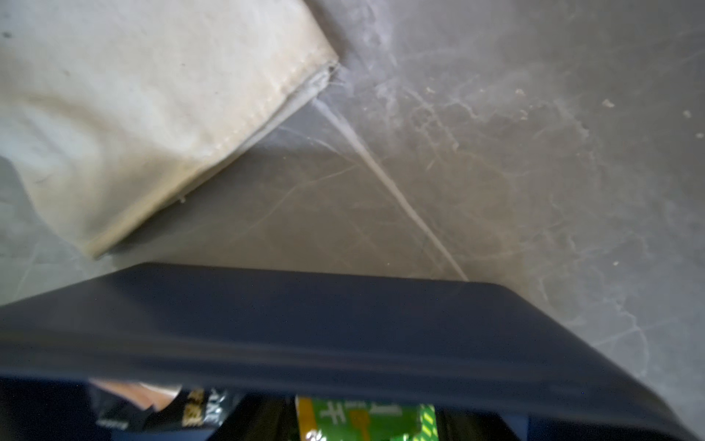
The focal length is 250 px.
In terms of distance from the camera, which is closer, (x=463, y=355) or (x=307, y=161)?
(x=463, y=355)

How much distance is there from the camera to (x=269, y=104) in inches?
3.69

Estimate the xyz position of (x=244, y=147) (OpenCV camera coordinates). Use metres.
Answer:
(-0.045, -0.027, 0.098)

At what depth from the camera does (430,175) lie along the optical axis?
10.4 centimetres

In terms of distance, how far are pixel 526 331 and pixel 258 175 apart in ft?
0.35

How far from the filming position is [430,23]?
0.321 ft

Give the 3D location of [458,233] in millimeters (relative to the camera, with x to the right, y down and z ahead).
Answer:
(43, 5, 106)

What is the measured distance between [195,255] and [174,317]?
0.164 ft

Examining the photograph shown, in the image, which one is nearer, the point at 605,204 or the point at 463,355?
the point at 463,355

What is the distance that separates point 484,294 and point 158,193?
0.437 feet

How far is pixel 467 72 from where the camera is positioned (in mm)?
99

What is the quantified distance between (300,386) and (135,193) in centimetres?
10.1

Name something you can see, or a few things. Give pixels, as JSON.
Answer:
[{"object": "green pkt", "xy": [362, 419]}]

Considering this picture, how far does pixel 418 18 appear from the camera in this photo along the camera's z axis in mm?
98

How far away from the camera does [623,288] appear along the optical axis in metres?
0.10

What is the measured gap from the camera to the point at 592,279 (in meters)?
0.10

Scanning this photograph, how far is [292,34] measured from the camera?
0.301ft
